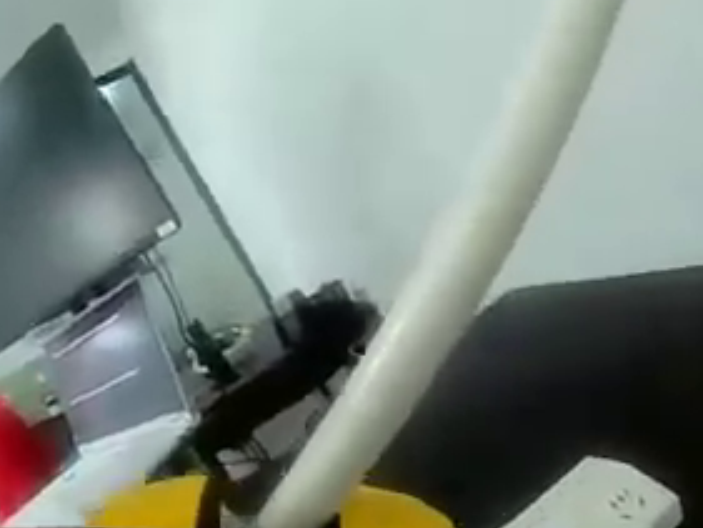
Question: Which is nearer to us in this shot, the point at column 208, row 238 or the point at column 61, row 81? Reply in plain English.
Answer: Checking the point at column 208, row 238 against the point at column 61, row 81, the one with less depth is the point at column 61, row 81.

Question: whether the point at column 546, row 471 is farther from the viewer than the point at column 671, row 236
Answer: no

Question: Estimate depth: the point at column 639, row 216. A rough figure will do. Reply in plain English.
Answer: The distance between the lens and the point at column 639, row 216 is 611 mm.

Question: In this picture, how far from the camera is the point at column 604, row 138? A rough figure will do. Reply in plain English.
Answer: In this image, the depth of the point at column 604, row 138 is roughly 596 mm.

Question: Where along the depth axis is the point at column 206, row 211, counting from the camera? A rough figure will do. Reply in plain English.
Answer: In camera coordinates, the point at column 206, row 211 has a depth of 2723 mm.

